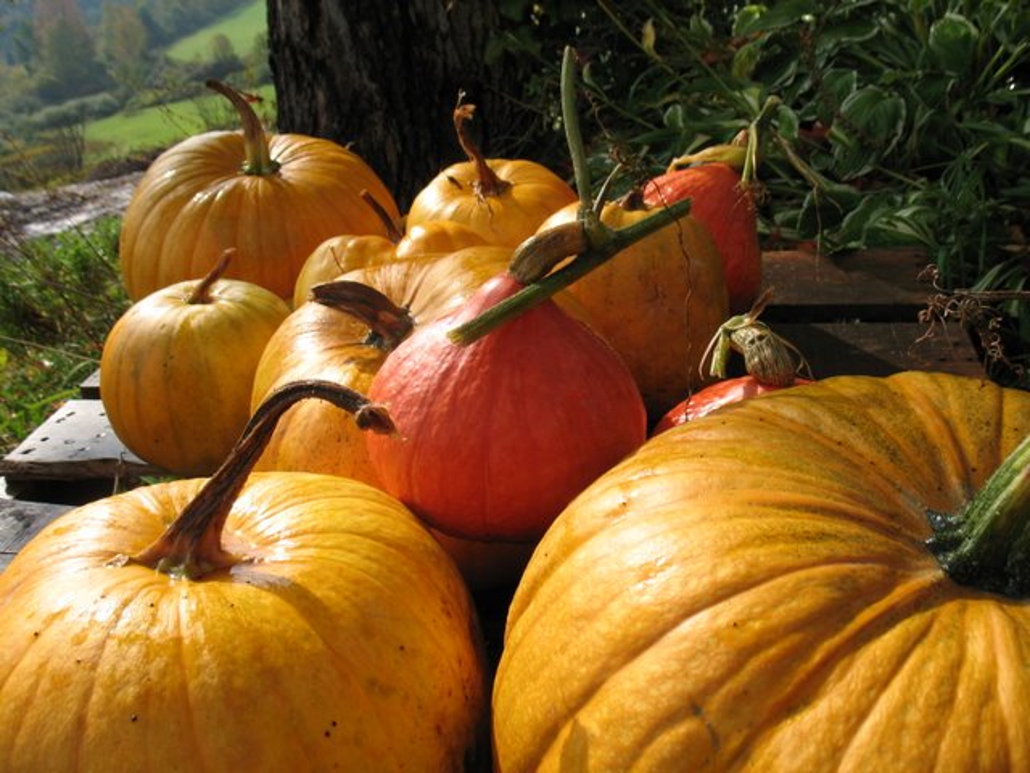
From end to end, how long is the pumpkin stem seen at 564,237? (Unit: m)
Roughly 0.192 m
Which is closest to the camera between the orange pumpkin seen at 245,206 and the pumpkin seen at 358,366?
The pumpkin
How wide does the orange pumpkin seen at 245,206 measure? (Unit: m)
Roughly 0.260 m
